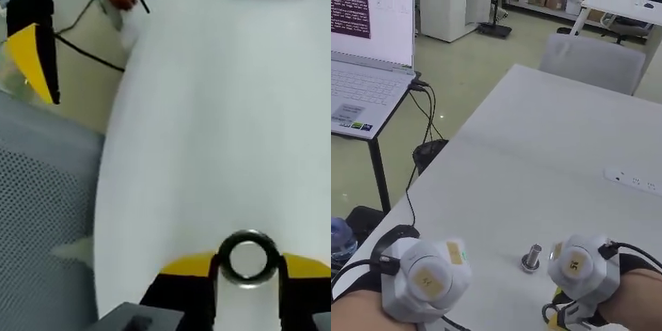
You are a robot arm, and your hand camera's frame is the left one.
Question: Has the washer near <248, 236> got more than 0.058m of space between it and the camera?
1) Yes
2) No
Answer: 1

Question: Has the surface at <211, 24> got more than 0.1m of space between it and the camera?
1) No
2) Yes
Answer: 2

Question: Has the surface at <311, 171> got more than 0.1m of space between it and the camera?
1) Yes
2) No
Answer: 1

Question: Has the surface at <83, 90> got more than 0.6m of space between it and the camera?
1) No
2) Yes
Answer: 2

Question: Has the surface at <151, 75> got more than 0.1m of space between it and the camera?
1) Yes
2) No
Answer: 1

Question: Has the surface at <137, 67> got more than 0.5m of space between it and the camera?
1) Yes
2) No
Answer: 2

